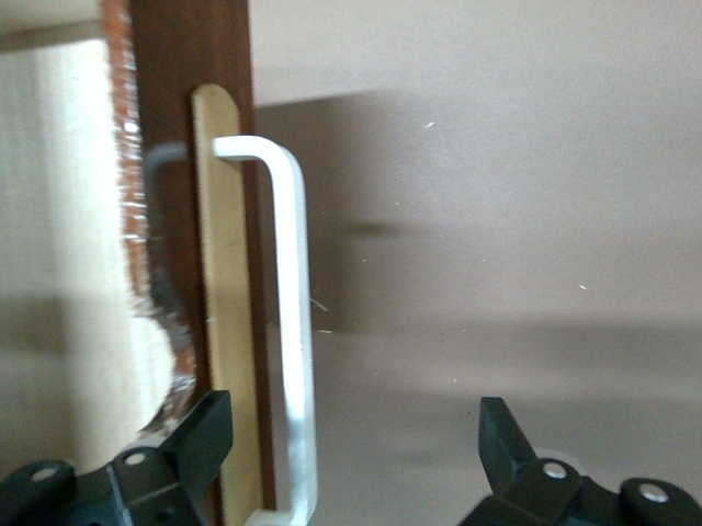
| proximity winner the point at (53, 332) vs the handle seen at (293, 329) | the handle seen at (293, 329) |
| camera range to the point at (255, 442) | 0.177 metres |
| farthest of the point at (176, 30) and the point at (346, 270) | the point at (346, 270) |
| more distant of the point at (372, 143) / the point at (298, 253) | the point at (372, 143) |
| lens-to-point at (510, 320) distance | 0.283 metres |
